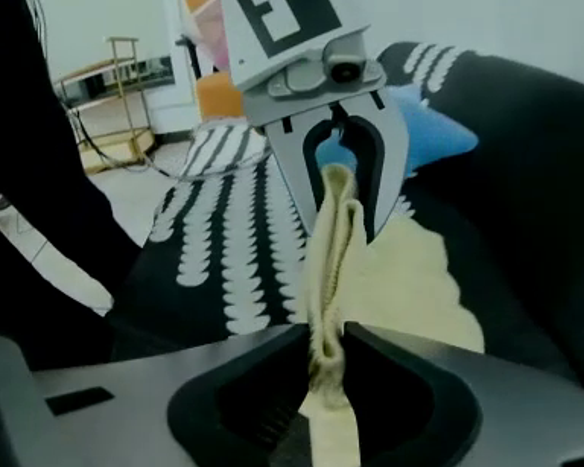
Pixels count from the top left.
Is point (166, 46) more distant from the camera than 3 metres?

nope

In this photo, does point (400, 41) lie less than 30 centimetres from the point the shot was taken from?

nope

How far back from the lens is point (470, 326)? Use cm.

I'd say 20.9 centimetres.

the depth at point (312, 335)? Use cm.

10.9 centimetres, roughly.

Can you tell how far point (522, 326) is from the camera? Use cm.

Roughly 19.4 centimetres from the viewpoint.

